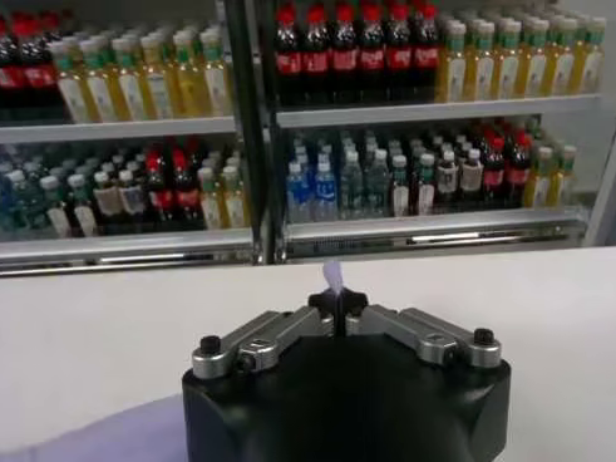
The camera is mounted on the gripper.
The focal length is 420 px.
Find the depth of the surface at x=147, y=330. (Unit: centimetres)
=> 33 cm or so.
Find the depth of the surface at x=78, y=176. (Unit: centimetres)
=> That's 123 cm.
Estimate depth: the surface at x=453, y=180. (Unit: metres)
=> 1.17 m from the camera.
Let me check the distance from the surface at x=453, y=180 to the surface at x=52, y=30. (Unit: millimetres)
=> ~1130 mm
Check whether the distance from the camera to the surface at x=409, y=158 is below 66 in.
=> yes
